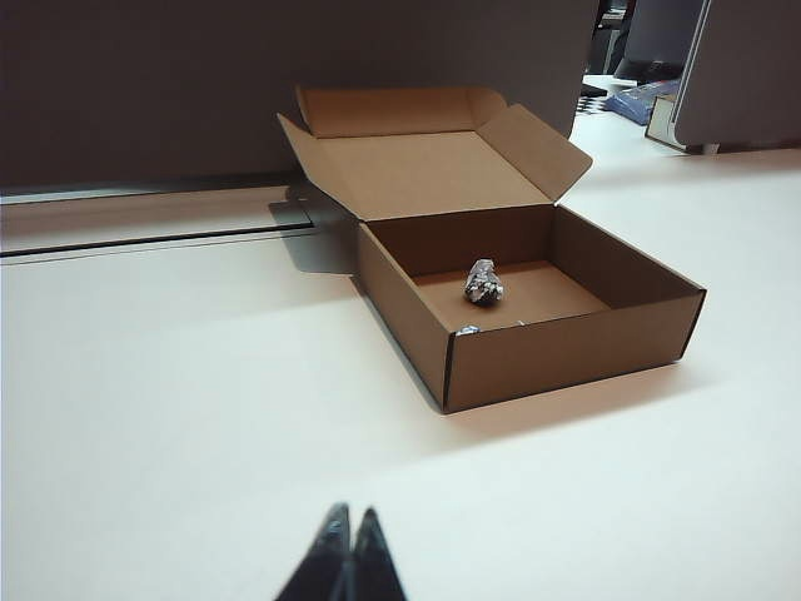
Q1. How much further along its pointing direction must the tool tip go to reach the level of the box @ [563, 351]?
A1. 257 mm

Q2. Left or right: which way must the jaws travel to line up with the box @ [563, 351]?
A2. right

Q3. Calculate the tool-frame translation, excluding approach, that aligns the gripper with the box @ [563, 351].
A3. right 110 mm / down 137 mm

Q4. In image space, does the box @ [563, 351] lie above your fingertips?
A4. yes

